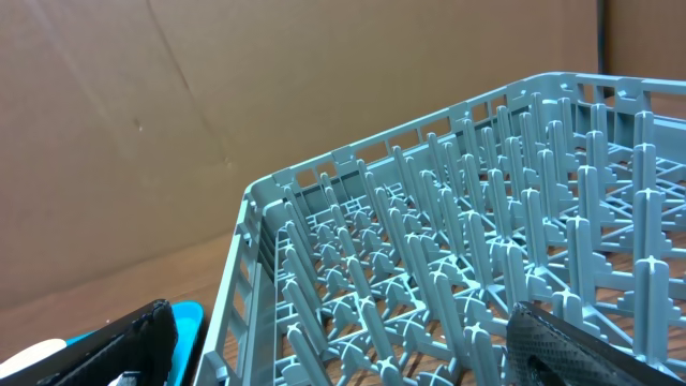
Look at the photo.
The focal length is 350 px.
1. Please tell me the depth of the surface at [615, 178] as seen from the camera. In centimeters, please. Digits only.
39.7
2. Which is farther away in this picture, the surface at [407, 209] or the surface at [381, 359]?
surface at [407, 209]
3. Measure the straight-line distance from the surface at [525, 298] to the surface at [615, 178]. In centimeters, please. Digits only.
23.6
